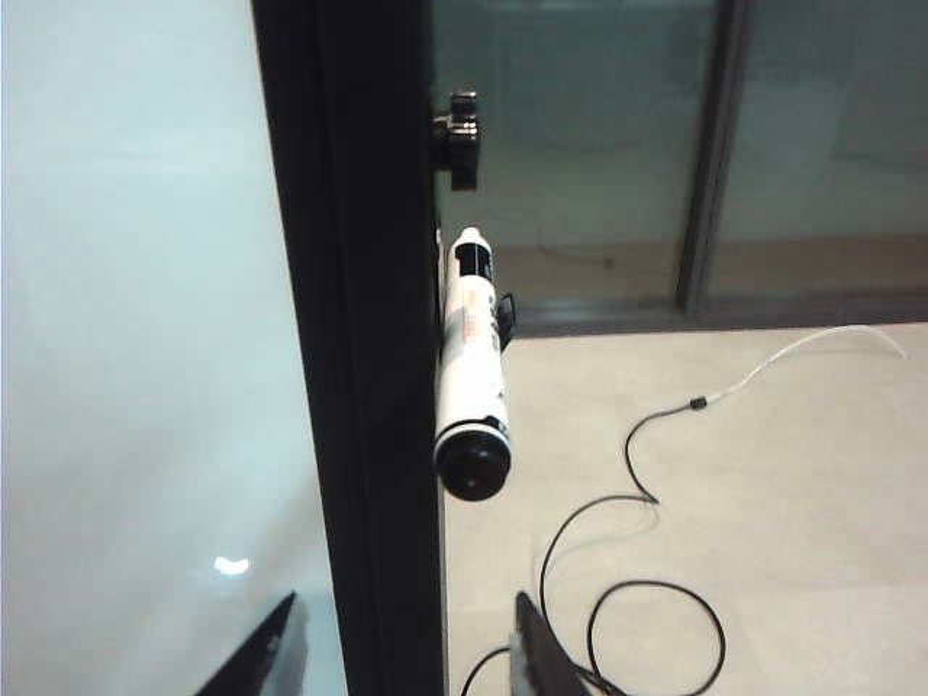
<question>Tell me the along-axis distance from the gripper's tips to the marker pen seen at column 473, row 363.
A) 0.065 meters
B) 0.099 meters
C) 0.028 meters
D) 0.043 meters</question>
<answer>A</answer>
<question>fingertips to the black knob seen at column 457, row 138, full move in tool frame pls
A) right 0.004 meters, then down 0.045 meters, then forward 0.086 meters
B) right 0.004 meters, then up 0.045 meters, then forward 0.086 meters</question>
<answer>B</answer>
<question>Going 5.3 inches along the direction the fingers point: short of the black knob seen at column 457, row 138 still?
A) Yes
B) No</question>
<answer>B</answer>
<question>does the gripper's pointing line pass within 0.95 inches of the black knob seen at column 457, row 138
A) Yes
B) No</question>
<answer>B</answer>
